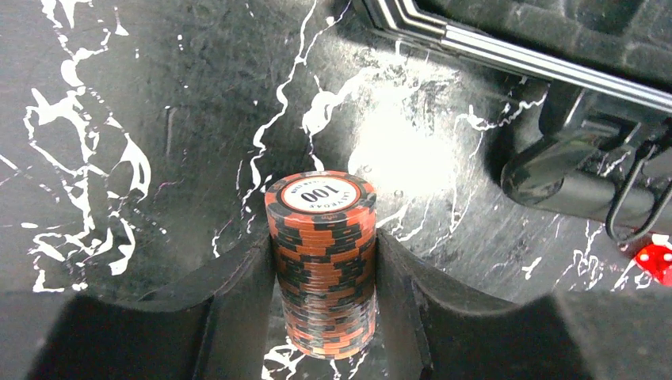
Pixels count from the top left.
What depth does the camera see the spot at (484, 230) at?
It's 19.2 cm away.
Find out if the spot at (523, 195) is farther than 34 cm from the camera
no
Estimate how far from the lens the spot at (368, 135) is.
16.2 cm.
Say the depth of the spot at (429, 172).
Around 17.3 cm.
